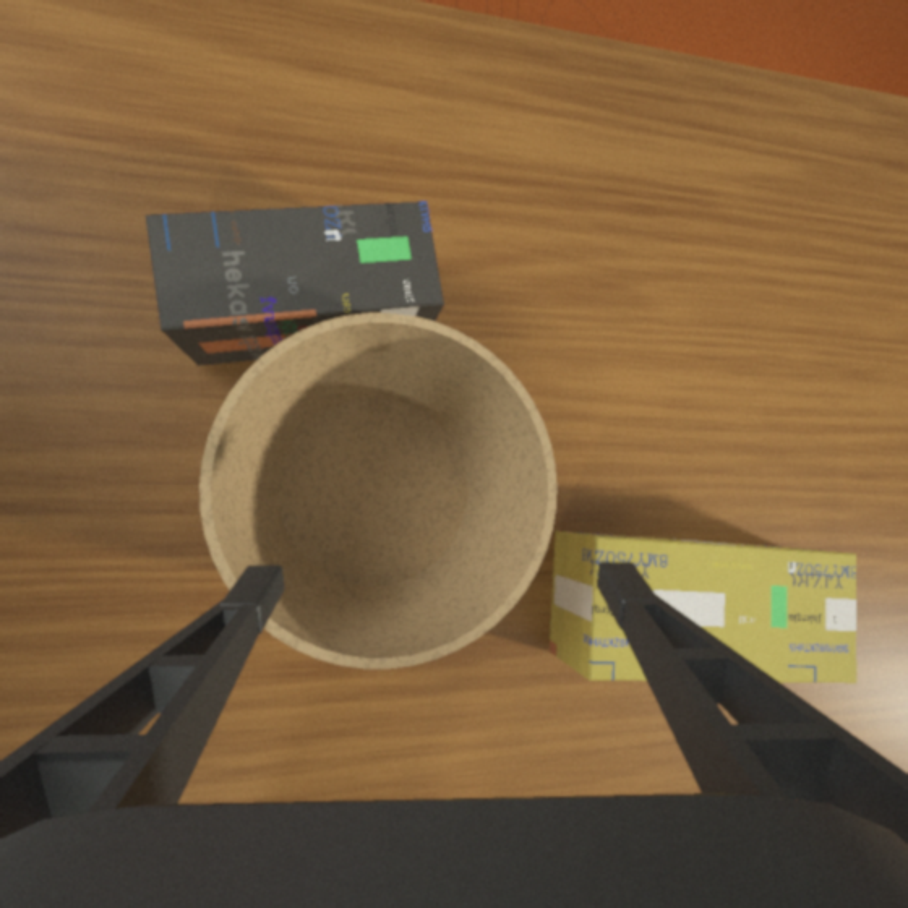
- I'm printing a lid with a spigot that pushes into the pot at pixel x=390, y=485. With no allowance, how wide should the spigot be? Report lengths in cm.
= 11.1
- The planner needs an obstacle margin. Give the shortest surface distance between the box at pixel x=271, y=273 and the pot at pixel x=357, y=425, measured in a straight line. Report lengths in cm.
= 1.0
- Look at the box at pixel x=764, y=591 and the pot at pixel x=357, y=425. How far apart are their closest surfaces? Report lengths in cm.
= 3.4
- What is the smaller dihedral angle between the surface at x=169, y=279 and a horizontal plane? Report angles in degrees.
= 0
